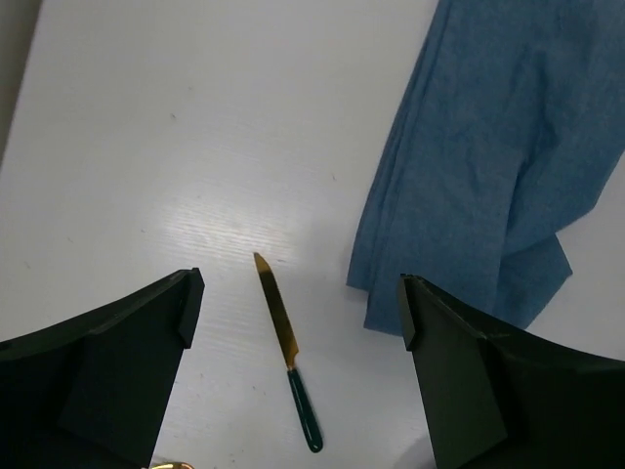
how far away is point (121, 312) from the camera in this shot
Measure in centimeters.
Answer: Around 10.0cm.
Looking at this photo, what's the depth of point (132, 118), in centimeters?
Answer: Around 37.7cm.
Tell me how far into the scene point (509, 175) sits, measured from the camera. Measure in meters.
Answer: Around 0.335m.
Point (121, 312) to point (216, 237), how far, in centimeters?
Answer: Around 27.7cm.
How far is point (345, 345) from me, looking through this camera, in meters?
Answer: Around 0.370m.
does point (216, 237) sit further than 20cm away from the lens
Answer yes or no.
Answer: Yes.
